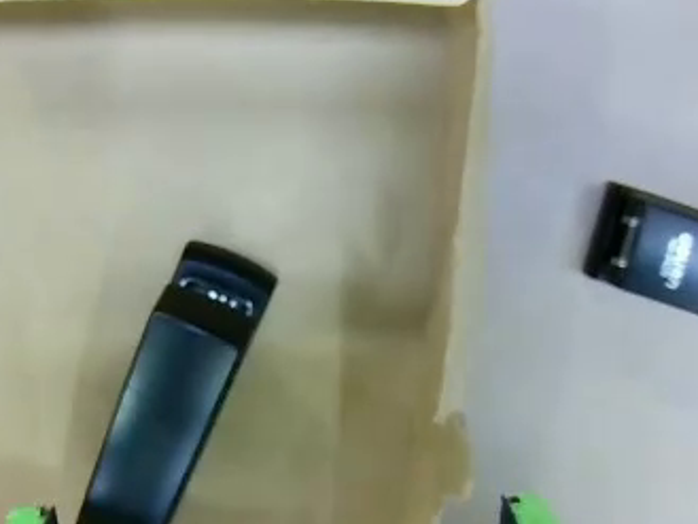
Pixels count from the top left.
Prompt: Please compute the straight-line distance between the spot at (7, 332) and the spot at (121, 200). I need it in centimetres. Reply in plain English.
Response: The vector from the spot at (7, 332) to the spot at (121, 200) has a length of 6.4 centimetres.

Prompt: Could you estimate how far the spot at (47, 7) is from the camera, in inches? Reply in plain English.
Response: The distance between the lens and the spot at (47, 7) is 9.1 inches.

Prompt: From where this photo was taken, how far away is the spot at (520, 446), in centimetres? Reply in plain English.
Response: The distance from the camera to the spot at (520, 446) is 26.5 centimetres.

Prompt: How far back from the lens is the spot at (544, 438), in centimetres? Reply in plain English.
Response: In camera coordinates, the spot at (544, 438) has a depth of 26.5 centimetres.

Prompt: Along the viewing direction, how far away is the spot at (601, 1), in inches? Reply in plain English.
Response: Measured from the camera, the spot at (601, 1) is 9.3 inches away.

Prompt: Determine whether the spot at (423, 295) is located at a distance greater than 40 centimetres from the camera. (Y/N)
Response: N

